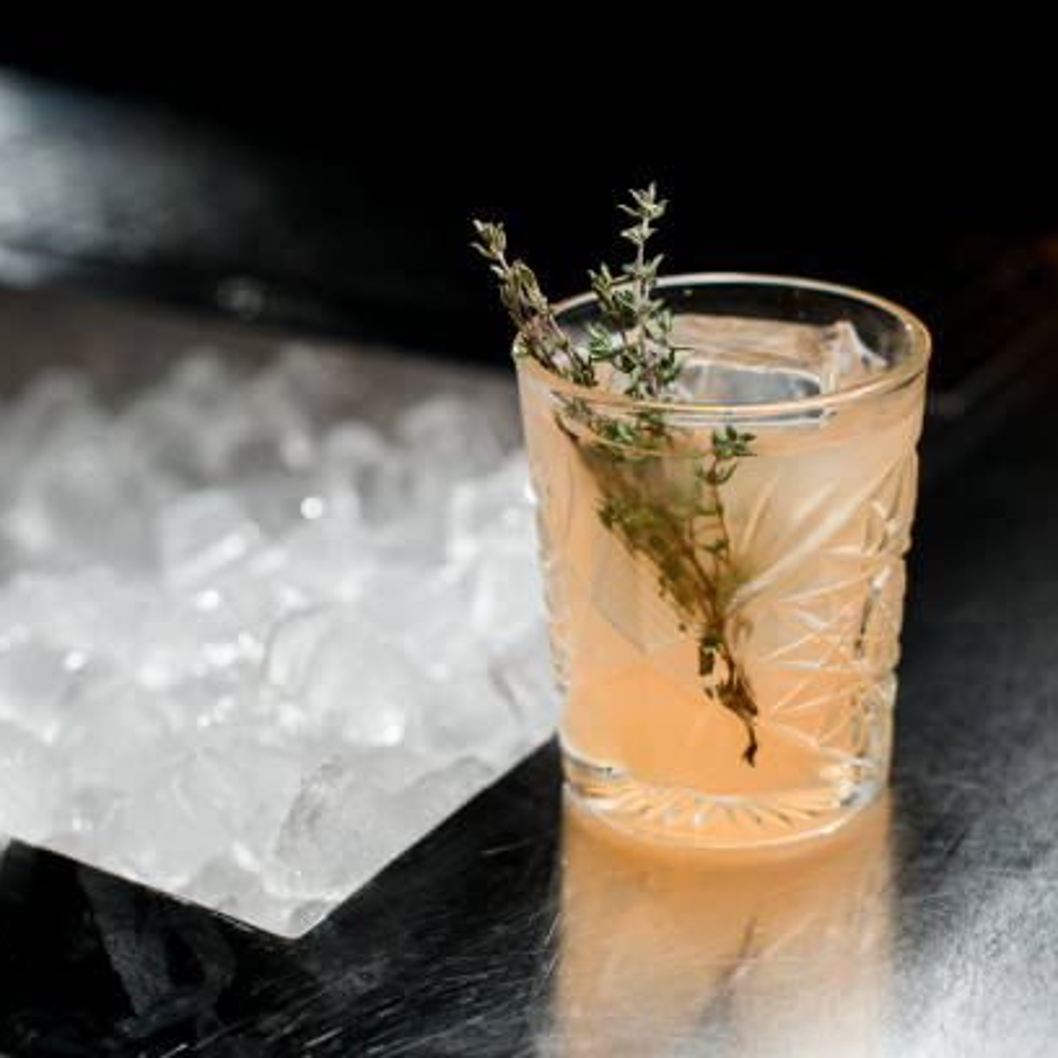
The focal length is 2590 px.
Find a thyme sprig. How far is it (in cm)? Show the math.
Location: (646, 444)
Edges: (501, 226), (755, 761)
Size in pixels = √((755 - 501)² + (761 - 226)²) = 592 px
Actual size ≈ 12.0 cm
Distance = focal length · actual size / size in pixels = 2590 · 12.0 / 592 = 52.5 cm
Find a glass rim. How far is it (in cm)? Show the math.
Location: (750, 408)
Edges: (517, 366), (932, 340)
Size in pixels = √((932 - 517)² + (366 - 340)²) = 416 px
Actual size ≈ 8.6 cm
Distance = focal length · actual size / size in pixels = 2590 · 8.6 / 416 = 53.5 cm
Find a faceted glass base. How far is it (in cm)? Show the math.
Location: (714, 807)
Edges: (566, 794), (864, 807)
Size in pixels = √((864 - 566)² + (807 - 794)²) = 298 px
Actual size ≈ 6.5 cm
Distance = focal length · actual size / size in pixels = 2590 · 6.5 / 298 = 56.5 cm
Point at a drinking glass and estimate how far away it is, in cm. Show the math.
Location: (729, 561)
Edges: (698, 841), (761, 276)
Size in pixels = √((761 - 698)² + (841 - 276)²) = 569 px
Actual size ≈ 11.9 cm
Distance = focal length · actual size / size in pixels = 2590 · 11.9 / 569 = 54.2 cm
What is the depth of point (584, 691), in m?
0.562
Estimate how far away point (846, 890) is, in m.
0.555
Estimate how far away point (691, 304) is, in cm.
57.5
